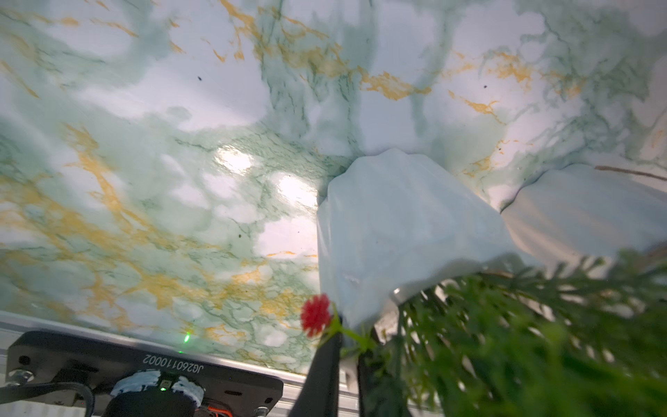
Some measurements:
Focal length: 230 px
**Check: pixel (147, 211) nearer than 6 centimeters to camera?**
Nope

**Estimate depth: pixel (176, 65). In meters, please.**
Roughly 0.109 meters

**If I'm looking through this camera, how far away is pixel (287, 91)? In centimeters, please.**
Roughly 12.0 centimeters

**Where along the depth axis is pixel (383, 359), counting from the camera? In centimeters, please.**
Roughly 7.0 centimeters

